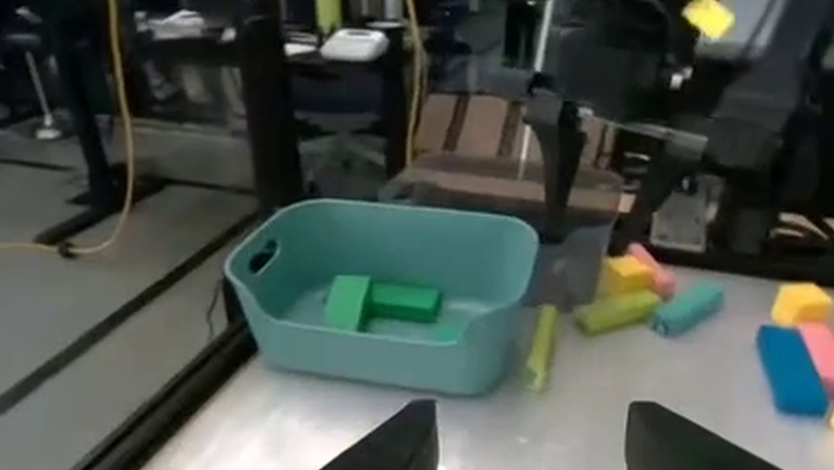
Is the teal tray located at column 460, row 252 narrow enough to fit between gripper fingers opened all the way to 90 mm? Nope.
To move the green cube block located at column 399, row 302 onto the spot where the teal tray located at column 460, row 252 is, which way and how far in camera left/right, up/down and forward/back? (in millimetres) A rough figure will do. Right: 48 mm, up: 40 mm, forward: 6 mm.
